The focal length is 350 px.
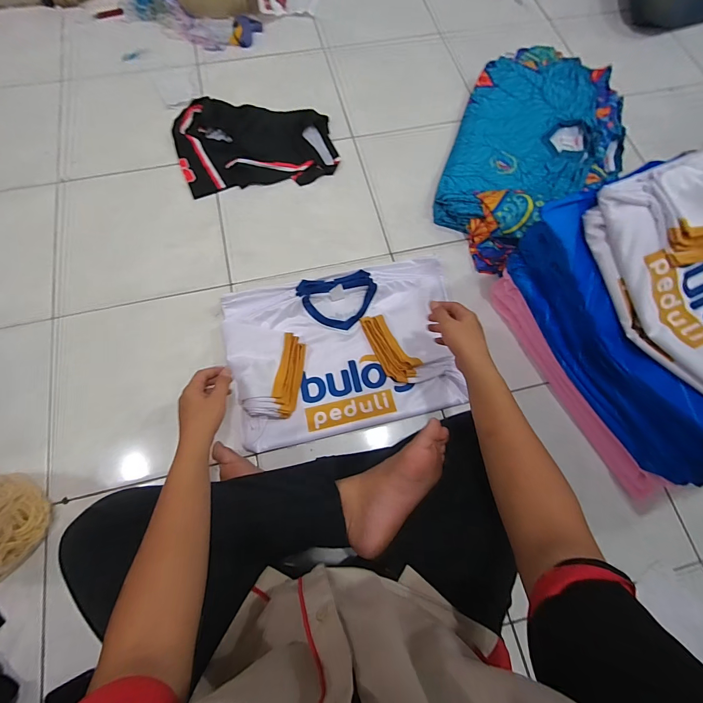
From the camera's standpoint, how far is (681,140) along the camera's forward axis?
1177 mm

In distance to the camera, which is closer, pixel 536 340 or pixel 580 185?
pixel 536 340

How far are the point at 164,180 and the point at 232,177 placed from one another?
6.85 inches

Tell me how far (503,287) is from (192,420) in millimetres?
681

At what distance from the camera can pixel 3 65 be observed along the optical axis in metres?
1.13

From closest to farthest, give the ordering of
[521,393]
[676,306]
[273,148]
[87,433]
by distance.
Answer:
[676,306], [87,433], [521,393], [273,148]

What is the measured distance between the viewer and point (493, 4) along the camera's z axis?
51.54 inches

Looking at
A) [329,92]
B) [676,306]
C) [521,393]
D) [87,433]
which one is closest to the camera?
[676,306]

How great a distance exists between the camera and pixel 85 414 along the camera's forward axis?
70.8 cm

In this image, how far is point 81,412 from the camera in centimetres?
70.8

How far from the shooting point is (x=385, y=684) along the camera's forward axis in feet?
0.94

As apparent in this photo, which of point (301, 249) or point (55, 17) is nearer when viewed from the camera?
point (301, 249)

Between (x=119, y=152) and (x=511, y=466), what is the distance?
1.20 m

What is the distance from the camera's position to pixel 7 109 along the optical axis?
37.83 inches

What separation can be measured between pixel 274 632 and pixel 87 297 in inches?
31.14

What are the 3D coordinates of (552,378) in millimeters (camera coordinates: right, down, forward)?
(440, 60, 758)

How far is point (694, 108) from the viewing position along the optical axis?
1.11 meters

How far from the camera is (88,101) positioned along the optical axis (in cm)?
101.9

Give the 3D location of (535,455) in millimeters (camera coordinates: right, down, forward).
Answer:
(249, 140, 468)

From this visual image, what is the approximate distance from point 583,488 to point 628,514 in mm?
87

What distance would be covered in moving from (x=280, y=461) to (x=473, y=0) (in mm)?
1762

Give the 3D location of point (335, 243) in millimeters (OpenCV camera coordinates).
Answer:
(-42, -279, 890)

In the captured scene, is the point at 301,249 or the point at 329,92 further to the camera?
the point at 329,92
